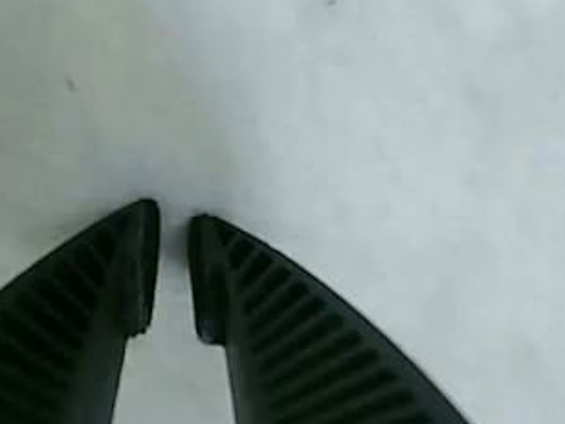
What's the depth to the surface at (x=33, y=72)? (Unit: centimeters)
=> 13
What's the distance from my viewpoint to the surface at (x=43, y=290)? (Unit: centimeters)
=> 11
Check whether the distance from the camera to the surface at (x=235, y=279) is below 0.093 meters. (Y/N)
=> N
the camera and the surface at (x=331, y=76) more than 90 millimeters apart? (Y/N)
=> Y
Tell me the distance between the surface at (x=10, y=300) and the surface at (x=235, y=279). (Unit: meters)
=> 0.03
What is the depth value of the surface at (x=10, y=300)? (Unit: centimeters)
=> 11
